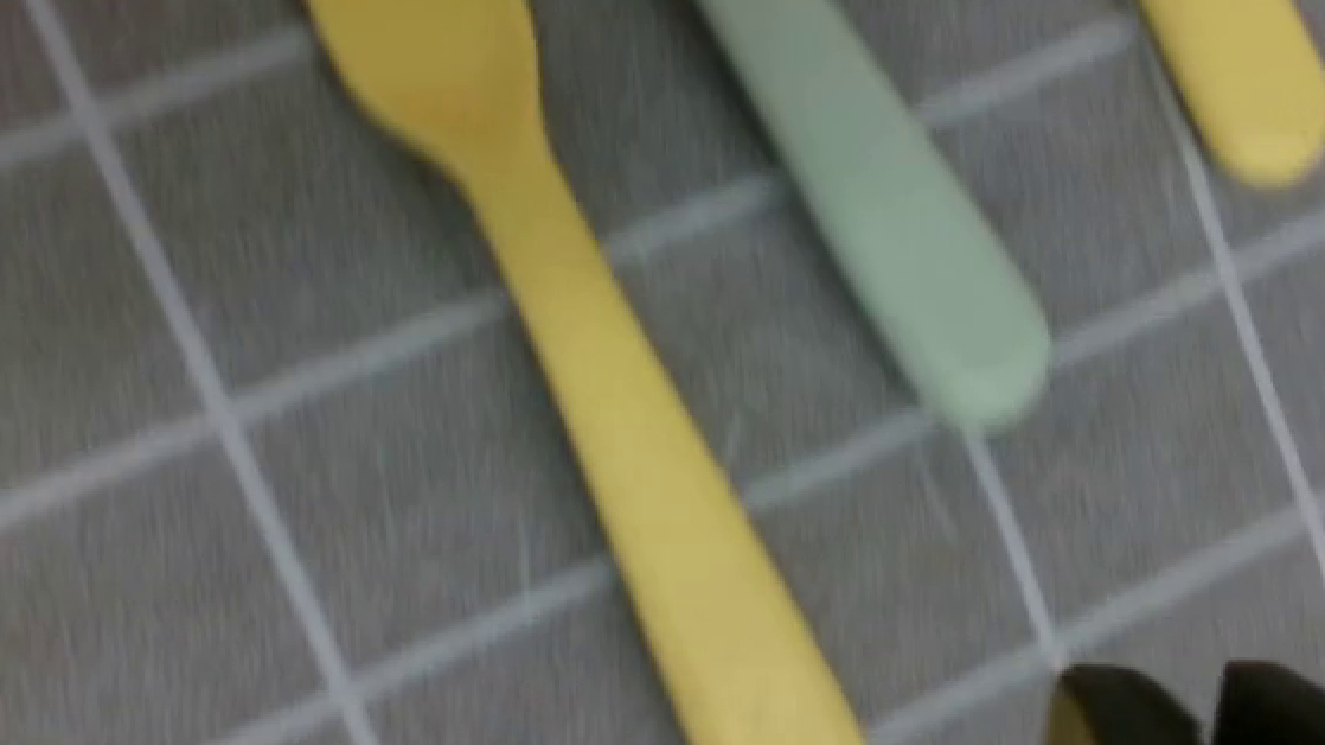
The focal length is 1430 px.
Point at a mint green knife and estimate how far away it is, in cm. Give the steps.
Position in the image: (837, 119)
Opposite edges: (773, 142), (883, 73)
Size in pixels = sqrt((883 - 773)^2 + (142 - 73)^2) = 130 px
Actual size: about 1.9 cm
Distance from the camera = focal length * actual size / size in pixels = 1430 * 1.9 / 130 = 20.9 cm
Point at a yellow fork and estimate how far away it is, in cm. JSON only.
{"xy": [560, 333], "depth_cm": 20.1}
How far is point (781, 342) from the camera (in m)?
0.214
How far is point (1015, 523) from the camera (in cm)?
22.4
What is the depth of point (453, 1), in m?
0.196
